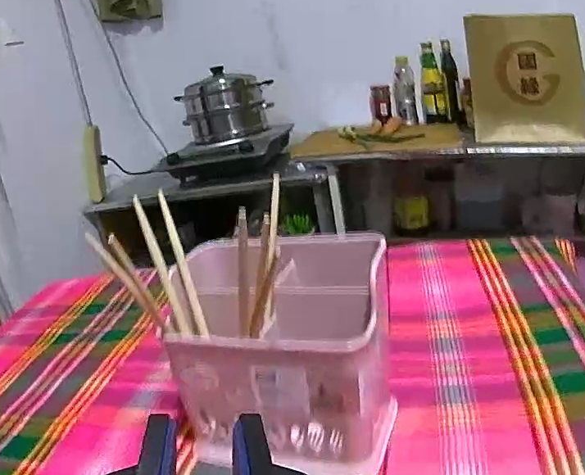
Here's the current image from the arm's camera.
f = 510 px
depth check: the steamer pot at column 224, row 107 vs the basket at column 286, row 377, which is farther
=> The steamer pot is deeper.
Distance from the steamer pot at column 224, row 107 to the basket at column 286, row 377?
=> Looks like 1.208 m.
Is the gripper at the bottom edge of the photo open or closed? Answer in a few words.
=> It is open
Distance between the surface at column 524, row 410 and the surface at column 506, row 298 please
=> Roughly 0.186 m.
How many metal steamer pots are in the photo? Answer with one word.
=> One
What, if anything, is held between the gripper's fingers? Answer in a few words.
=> Nothing
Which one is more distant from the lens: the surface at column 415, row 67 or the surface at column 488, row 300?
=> The surface at column 415, row 67 sits farther back.
